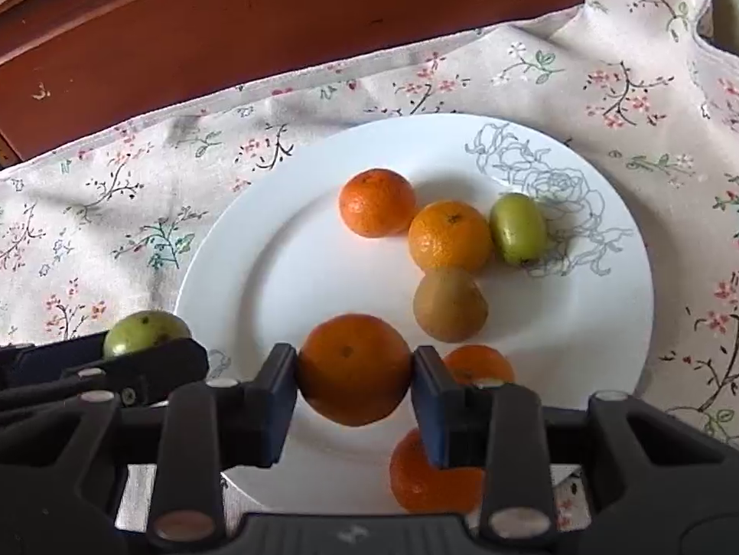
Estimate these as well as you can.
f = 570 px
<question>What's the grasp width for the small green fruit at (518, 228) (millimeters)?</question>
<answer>23 mm</answer>
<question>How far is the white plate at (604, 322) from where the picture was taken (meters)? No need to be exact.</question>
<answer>0.20 m</answer>
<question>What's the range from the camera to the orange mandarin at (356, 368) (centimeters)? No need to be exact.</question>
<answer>13 cm</answer>
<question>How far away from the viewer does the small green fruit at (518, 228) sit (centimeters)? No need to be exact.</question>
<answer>22 cm</answer>
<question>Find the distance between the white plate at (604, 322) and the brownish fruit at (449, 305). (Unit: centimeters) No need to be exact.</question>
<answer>6 cm</answer>
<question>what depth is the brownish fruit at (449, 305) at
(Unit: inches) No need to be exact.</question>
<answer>8 in</answer>
